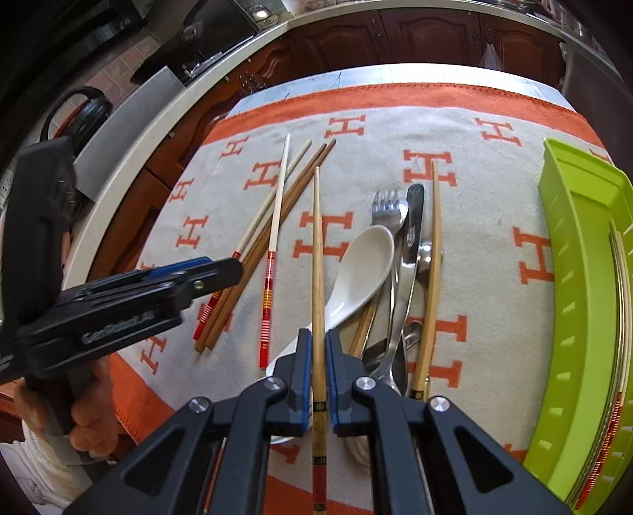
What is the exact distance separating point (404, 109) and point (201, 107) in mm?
464

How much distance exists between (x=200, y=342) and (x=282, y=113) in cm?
32.7

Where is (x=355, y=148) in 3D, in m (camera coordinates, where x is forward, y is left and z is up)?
(0.219, -0.039, 0.126)

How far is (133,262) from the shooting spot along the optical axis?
375 millimetres

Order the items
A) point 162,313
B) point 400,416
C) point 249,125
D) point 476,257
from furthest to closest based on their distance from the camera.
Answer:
1. point 249,125
2. point 476,257
3. point 162,313
4. point 400,416

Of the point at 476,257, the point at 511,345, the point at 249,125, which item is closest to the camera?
the point at 511,345

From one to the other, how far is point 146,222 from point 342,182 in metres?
0.403

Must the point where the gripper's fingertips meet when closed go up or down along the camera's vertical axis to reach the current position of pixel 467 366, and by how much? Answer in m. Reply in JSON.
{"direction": "down", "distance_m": 0.019}

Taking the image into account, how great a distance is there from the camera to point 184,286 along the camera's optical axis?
0.362ft

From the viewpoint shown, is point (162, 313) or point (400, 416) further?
point (162, 313)

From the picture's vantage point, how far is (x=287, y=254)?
0.197m

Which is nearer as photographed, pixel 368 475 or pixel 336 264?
pixel 368 475

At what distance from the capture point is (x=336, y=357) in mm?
95

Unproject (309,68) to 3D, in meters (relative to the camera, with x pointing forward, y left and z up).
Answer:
(0.746, 0.034, 0.860)

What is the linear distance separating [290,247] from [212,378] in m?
0.130

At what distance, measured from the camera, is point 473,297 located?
13.2 centimetres

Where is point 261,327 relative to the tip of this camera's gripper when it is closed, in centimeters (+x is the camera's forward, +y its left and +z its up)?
(5.0, 4.4, -0.5)

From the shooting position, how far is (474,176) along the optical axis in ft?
0.529

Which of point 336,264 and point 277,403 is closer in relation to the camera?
point 277,403

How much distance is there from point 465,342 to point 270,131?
1.100ft

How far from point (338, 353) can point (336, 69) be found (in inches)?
42.81

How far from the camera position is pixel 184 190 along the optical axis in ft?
1.052

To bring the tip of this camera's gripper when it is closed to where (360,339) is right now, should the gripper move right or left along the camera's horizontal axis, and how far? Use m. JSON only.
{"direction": "right", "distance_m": 0.025}

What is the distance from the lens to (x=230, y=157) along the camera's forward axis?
0.304 m

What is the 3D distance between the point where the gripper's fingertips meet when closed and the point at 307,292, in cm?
5.3

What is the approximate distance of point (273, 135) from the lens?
0.285m

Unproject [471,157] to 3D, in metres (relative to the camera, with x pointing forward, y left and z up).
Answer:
(0.169, -0.140, 0.106)
